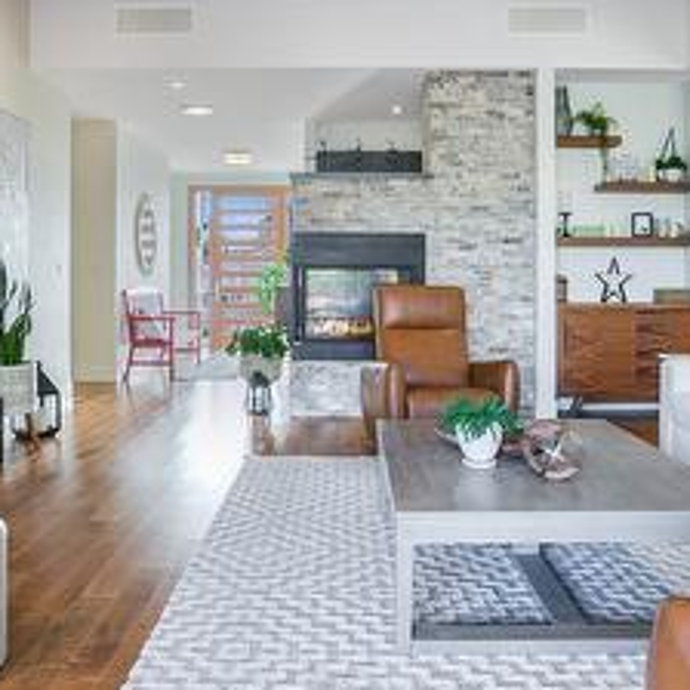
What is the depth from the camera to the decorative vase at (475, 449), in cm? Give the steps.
Edge pixels: (454, 438), (503, 438)
True size parallel to the image plane ~ 16.9 cm
Size in the image = 503 - 454 = 49 px
Focal length ~ 750 px
Distance = focal length * true size / size in the image = 750 * 16.9 / 49 = 258.7 cm
